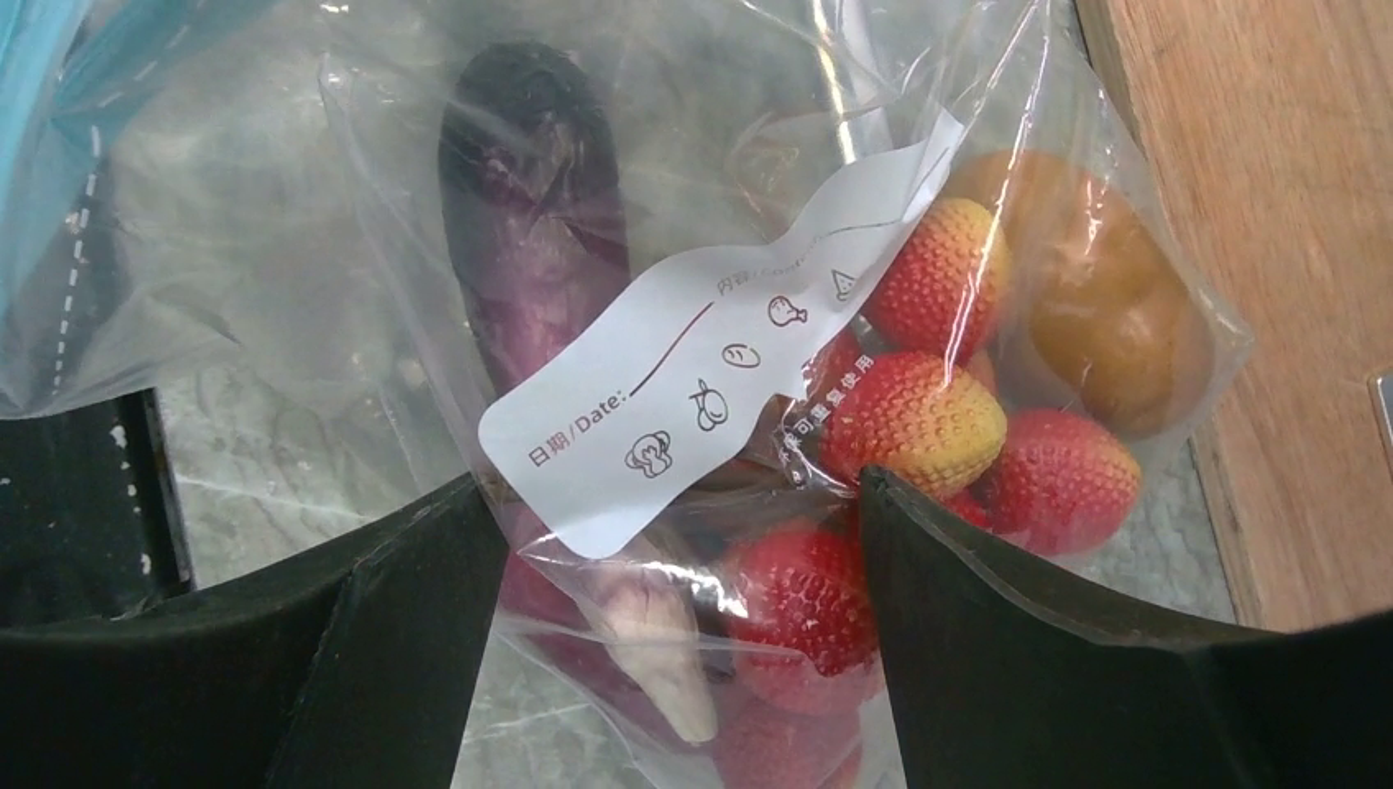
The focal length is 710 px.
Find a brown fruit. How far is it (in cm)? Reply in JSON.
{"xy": [1109, 344], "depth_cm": 16.6}
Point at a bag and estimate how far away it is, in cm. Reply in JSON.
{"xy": [960, 337], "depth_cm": 15.4}
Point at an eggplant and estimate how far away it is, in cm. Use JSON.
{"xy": [529, 160], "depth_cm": 21.5}
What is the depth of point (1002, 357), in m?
0.167
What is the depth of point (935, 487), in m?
0.148
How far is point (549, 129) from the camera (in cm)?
21.4
